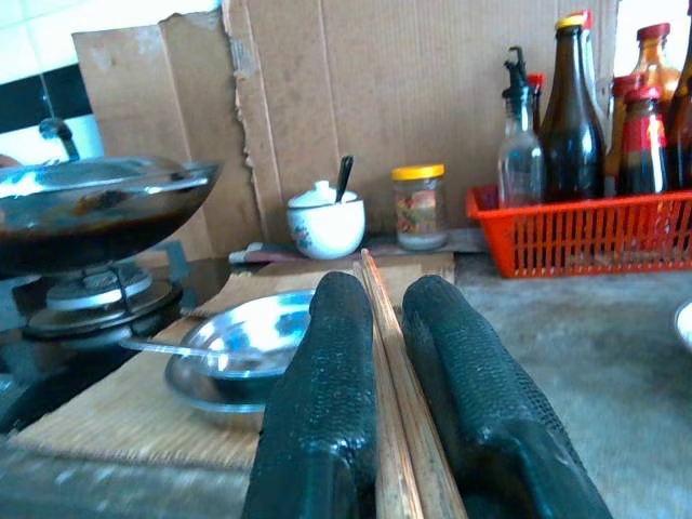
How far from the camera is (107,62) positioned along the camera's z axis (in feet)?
2.430

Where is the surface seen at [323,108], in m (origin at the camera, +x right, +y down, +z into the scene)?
(-0.033, -0.232, 0.700)

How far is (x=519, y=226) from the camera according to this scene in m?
0.455

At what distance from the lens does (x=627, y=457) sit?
0.696 ft

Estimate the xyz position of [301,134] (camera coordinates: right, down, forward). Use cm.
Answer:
(-7.2, -19.7, 72.2)

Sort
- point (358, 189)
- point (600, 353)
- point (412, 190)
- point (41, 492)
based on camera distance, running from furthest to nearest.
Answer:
point (358, 189)
point (412, 190)
point (600, 353)
point (41, 492)

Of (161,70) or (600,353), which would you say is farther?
(161,70)

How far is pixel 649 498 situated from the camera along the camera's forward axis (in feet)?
0.618

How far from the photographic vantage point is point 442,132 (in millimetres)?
664

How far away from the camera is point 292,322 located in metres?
0.357

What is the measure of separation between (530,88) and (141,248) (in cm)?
46.7

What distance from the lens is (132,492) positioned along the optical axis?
237mm

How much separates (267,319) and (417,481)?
1.000 ft

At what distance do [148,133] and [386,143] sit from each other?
0.418 meters

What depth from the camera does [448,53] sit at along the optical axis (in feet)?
2.071

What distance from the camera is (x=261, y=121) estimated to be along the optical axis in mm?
732

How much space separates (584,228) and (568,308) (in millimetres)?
102

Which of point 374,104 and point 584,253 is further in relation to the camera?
point 374,104

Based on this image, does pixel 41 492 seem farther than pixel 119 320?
No

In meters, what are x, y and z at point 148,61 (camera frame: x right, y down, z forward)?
(-0.333, -0.329, 0.745)

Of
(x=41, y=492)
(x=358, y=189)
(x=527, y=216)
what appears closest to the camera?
(x=41, y=492)

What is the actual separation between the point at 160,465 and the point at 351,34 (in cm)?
62.0

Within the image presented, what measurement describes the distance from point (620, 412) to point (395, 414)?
23.5 cm
